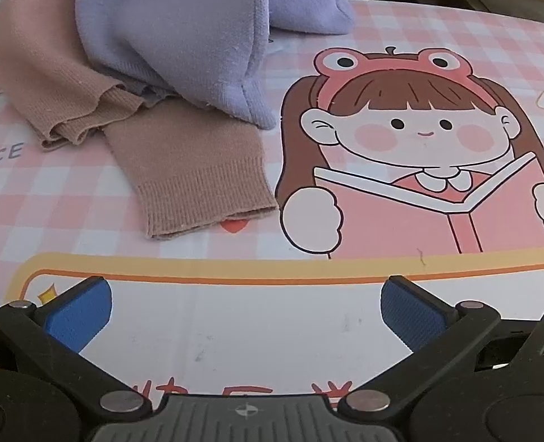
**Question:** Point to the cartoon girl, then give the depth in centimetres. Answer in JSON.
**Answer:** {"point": [421, 154], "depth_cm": 25.5}

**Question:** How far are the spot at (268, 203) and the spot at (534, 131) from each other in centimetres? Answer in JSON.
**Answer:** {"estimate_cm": 21.3}

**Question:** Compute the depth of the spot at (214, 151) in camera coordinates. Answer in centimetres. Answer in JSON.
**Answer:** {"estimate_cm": 25.0}

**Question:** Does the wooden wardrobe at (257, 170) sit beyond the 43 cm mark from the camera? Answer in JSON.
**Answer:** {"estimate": null}

